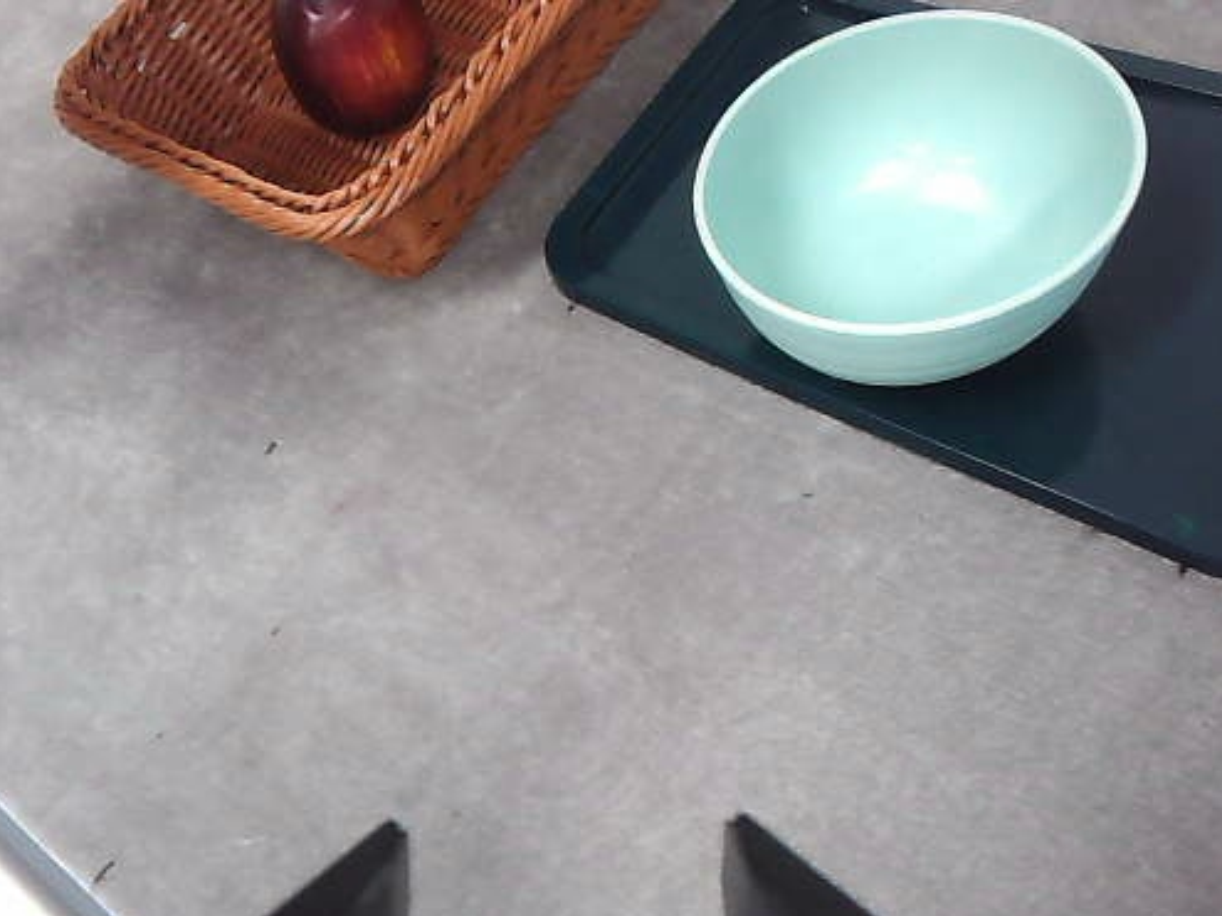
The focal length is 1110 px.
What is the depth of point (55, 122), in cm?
54.9
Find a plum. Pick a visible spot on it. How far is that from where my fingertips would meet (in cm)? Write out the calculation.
Where the fingertips would meet: at (569, 856), depth ≈ 12.3 cm
Plum: at (356, 55), depth ≈ 42.2 cm
Ahead = object depth - fingertip depth = 42.2 - 12.3 = 29.9 cm
Right of the fingertips ≈ -7.8 cm
Down from the fingertips ≈ -23.1 cm
Distance = √(ahead² + right² + down²) = √(29.9² + (-7.8)² + (-23.1)²) = 38.6 cm
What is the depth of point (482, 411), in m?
0.395
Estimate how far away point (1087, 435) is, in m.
0.323
